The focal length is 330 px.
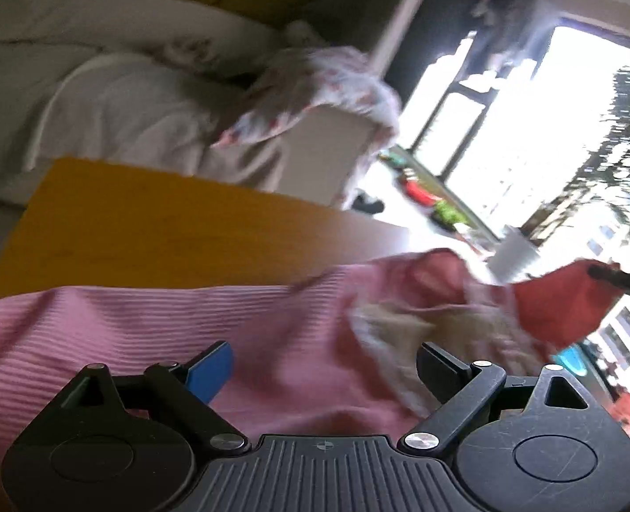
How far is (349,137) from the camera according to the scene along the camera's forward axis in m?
0.845

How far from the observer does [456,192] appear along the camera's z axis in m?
2.853

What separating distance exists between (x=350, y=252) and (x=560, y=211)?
6.537 feet

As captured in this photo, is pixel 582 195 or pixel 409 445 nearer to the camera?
pixel 409 445

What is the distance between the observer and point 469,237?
225.8 centimetres

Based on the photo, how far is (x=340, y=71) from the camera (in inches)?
28.66

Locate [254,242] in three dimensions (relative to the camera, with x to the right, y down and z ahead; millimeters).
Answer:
(-49, -11, 267)

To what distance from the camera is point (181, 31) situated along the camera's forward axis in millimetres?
999

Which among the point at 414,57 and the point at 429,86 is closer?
the point at 414,57

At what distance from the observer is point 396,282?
25.1cm

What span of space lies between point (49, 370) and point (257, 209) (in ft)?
0.773

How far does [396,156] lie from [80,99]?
130.45 inches

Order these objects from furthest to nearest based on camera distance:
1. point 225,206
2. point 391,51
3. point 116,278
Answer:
point 391,51
point 225,206
point 116,278

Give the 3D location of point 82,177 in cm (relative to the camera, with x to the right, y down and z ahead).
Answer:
(-19.8, -6.8, 22.5)

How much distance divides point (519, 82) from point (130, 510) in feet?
10.337

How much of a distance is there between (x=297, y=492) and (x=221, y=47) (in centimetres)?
138.0

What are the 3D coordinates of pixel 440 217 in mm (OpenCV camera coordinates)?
(1007, -316, 2518)

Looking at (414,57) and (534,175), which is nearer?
(414,57)

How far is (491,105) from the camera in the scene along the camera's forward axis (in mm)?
2477

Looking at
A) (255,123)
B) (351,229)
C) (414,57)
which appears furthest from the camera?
(414,57)

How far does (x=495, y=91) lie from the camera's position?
7.940 ft

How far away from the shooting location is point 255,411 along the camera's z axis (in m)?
0.140

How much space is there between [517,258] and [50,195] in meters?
2.099
